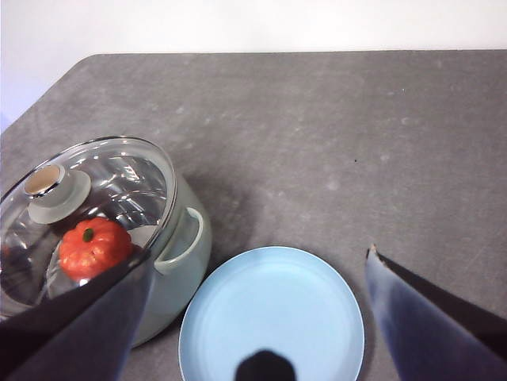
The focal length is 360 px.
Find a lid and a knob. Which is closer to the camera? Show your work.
Lid: pixel (119, 171), depth ≈ 46.9 cm
Knob: pixel (57, 193), depth ≈ 35.3 cm
Compare the depths: 35.3 < 46.9
Answer: knob
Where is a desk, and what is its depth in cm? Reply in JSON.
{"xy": [318, 134], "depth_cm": 58.3}
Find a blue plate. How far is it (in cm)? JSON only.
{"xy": [269, 309], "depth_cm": 41.6}
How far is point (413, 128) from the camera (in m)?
0.542
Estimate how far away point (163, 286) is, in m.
0.372
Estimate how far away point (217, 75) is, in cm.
76.2
